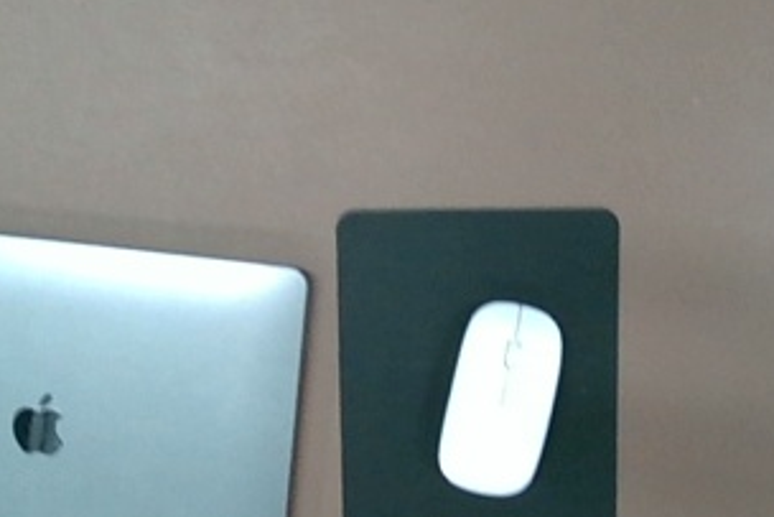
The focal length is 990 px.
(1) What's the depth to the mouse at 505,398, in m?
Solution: 0.557 m
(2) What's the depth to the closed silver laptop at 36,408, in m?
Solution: 0.579 m
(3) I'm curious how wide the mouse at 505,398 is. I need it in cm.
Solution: 5.9 cm
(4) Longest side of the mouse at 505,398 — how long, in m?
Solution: 0.112 m
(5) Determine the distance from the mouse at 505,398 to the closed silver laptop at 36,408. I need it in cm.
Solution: 27.6 cm
